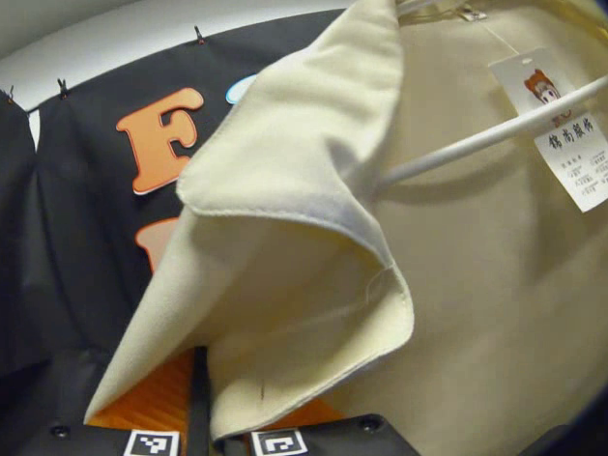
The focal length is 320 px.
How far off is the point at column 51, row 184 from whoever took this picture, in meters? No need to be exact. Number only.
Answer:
0.73
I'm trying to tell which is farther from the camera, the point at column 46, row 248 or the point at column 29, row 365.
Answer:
point at column 46, row 248
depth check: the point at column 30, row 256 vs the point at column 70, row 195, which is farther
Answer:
point at column 70, row 195
